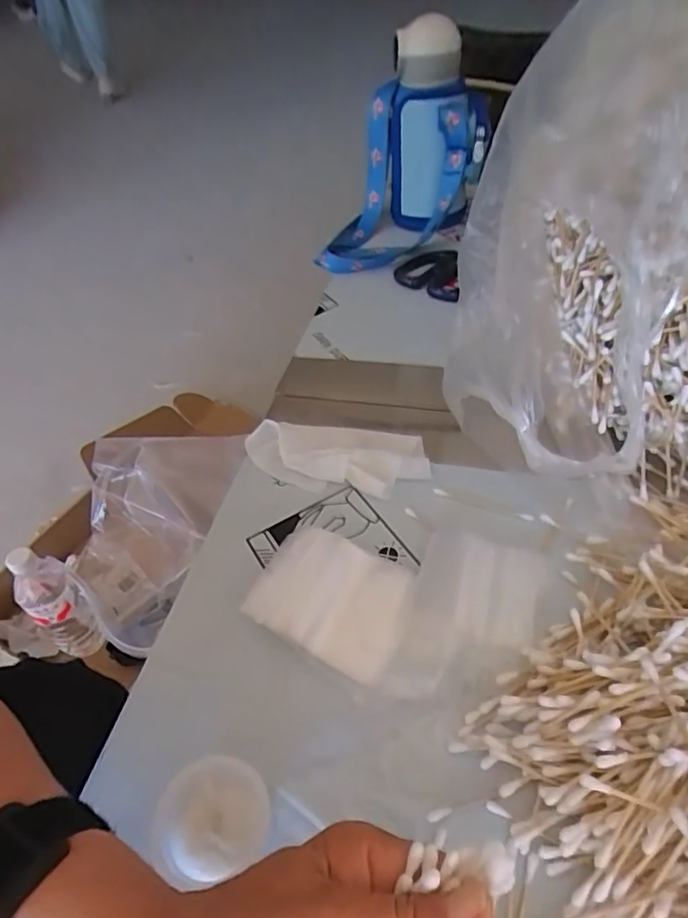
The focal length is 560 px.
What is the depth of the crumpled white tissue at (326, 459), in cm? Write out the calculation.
Edge pixels: (246, 452), (431, 469)
True size ~ 14.6 cm
Size in pixels = sqrt((431 - 246)**2 + (469 - 452)**2) = 186 px
Distance from the camera = focal length * true size / size in pixels = 560 * 14.6 / 186 = 44.0 cm
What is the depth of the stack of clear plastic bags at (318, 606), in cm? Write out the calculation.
Edge pixels: (263, 570), (397, 647)
True size ~ 9.6 cm
Size in pixels = sqrt((397 - 263)**2 + (647 - 570)**2) = 155 px
Distance from the camera = focal length * true size / size in pixels = 560 * 9.6 / 155 = 34.7 cm
